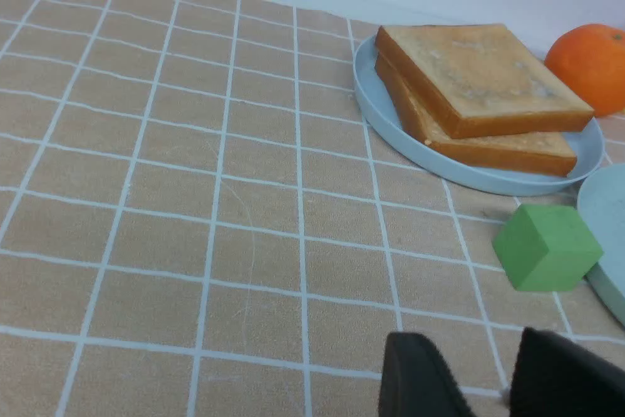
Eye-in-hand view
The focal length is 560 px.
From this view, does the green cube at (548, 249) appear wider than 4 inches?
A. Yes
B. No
B
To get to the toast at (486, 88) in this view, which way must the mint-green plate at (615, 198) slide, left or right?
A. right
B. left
B
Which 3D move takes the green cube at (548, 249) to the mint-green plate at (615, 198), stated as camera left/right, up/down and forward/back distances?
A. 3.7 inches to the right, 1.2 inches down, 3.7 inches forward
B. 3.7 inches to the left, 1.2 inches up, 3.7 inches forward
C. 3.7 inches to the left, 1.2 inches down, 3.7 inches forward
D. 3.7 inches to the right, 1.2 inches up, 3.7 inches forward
D
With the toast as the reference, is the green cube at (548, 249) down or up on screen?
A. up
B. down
B
